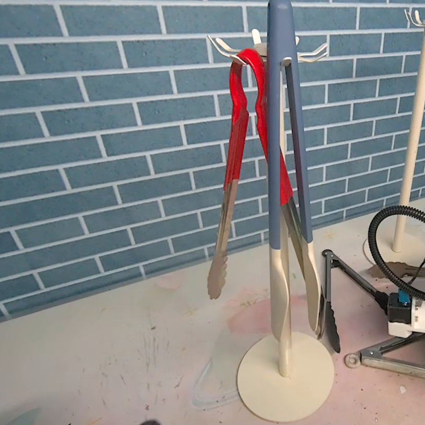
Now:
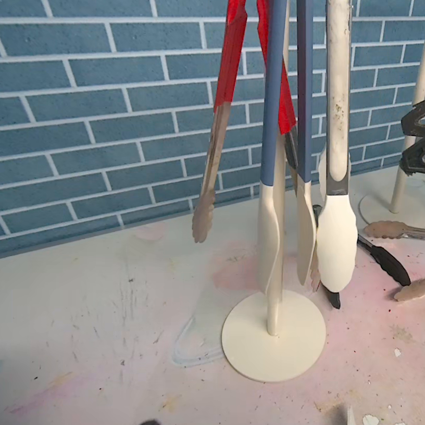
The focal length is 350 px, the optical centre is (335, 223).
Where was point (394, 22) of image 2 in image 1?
[388, 79]
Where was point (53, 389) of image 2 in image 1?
out of view
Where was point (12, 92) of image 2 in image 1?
[53, 166]
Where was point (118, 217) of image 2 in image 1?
[140, 268]
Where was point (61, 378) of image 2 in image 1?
[92, 424]
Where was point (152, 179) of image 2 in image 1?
[172, 232]
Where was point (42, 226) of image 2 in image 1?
[72, 280]
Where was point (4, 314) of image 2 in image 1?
[40, 365]
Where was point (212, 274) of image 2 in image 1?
[227, 320]
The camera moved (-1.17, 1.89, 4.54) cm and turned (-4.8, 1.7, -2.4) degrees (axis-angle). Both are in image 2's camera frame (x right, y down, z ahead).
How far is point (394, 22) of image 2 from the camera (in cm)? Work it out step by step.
Match in image 1: (388, 79)
Lens distortion: small, but non-square pixels can throw off triangulation
Depth by eye ~ 69.6 cm
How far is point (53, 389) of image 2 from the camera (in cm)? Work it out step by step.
Match in image 1: out of view, so can't triangulate
Depth by eye ~ 39.6 cm
